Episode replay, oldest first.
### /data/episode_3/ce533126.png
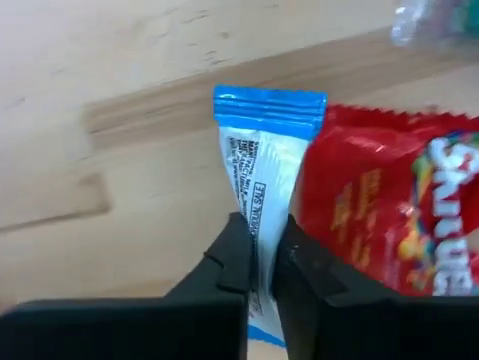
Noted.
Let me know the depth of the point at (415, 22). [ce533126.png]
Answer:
Maybe 10cm.
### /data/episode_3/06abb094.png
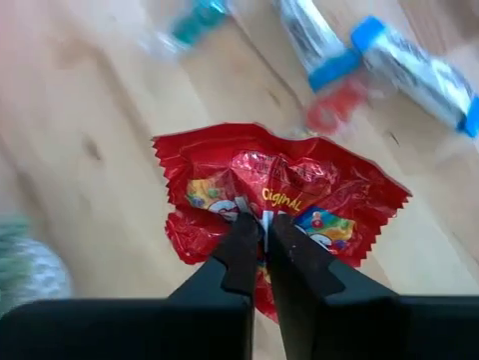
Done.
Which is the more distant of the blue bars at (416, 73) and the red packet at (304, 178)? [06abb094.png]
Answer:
I'd go with the blue bars.
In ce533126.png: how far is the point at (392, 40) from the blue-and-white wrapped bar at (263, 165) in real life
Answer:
Just about 6cm.
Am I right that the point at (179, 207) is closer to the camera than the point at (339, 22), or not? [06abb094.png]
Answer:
yep
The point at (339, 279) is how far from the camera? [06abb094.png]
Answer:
Around 6cm.
